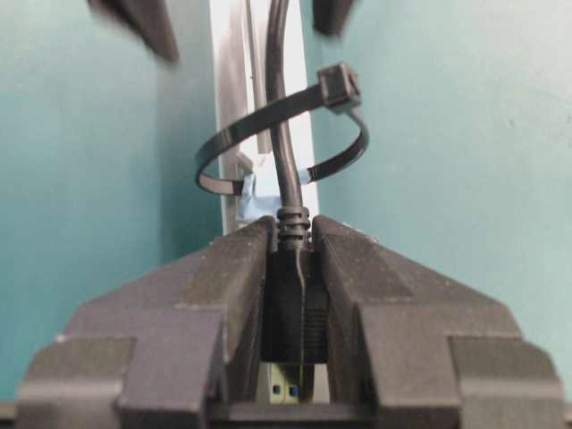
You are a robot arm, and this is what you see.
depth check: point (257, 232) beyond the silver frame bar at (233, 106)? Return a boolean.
false
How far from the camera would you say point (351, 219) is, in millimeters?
Maybe 201 millimeters.
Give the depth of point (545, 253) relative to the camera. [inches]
I'd say 8.0 inches.
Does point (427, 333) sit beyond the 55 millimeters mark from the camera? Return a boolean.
true
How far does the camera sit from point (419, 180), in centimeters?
20.6 centimeters, roughly.
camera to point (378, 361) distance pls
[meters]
Estimated at 0.069 meters.
